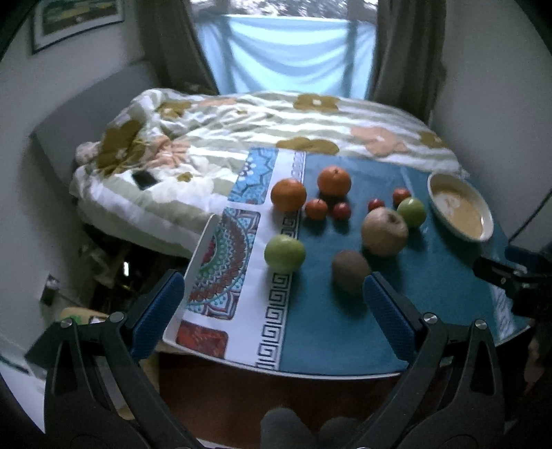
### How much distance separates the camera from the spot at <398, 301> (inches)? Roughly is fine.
3 inches

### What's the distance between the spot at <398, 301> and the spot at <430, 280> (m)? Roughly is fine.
0.27 metres

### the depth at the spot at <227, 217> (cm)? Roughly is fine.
35 centimetres

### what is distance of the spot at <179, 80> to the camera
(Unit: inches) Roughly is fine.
53 inches

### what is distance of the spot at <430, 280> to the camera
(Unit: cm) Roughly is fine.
26 centimetres

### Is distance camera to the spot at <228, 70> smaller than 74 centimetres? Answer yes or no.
No

